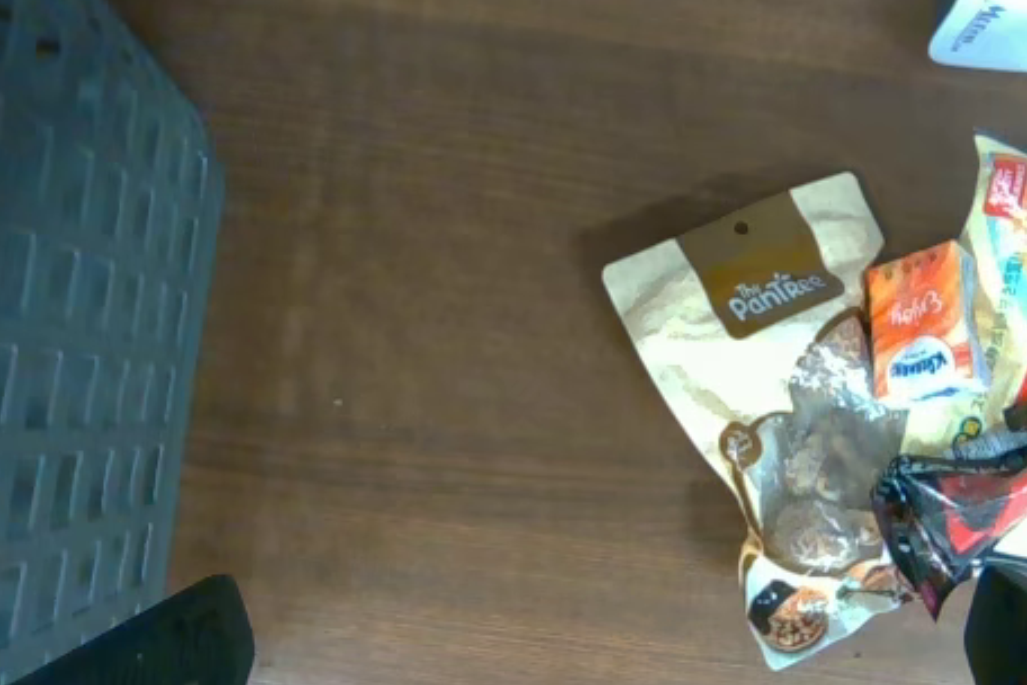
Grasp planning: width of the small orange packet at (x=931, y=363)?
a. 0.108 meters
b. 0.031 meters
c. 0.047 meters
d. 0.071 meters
c.
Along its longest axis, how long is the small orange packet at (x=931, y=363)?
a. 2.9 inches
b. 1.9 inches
a.
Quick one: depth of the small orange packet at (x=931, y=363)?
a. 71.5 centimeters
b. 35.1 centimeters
b.
